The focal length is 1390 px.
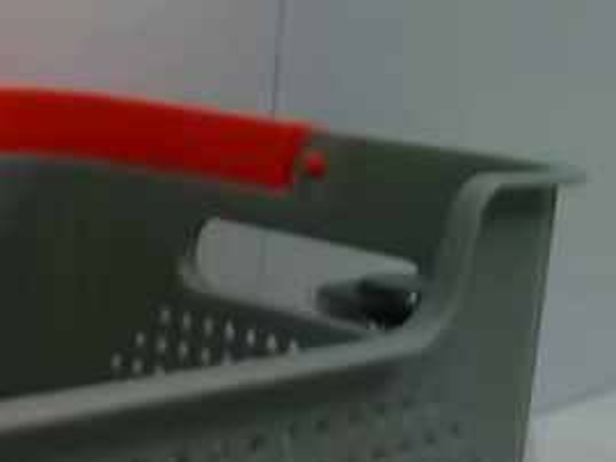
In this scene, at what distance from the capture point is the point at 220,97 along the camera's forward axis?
0.626m

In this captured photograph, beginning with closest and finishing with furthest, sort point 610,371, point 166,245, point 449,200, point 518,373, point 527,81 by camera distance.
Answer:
1. point 518,373
2. point 449,200
3. point 166,245
4. point 527,81
5. point 610,371

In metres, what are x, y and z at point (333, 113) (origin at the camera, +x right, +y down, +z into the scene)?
(0.012, -0.058, 0.681)

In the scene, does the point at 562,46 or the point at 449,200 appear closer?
the point at 449,200

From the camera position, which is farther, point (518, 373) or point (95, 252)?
point (95, 252)

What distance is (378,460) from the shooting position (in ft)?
1.068

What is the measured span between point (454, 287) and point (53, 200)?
238 mm

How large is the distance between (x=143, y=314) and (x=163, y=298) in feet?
0.035

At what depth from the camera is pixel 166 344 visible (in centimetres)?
51.3

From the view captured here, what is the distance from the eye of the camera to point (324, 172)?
0.464 metres

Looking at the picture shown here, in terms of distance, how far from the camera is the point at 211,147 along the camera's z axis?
1.621 ft

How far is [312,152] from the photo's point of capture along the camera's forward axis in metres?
0.468

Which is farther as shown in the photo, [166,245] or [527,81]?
[527,81]

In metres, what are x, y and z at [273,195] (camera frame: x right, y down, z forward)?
(-0.012, -0.012, 0.480)

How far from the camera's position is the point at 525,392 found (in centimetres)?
37.3

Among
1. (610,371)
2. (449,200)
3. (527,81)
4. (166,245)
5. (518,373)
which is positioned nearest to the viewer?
(518,373)

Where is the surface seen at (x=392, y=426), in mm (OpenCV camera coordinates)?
(20, 45, 325)

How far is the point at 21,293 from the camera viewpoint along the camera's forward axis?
528 millimetres

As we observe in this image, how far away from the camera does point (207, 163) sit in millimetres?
496

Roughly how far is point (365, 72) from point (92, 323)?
0.755 ft

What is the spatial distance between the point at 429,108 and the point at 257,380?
475 millimetres

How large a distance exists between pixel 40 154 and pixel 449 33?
28.4cm

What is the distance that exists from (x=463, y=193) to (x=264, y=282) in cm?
35.6
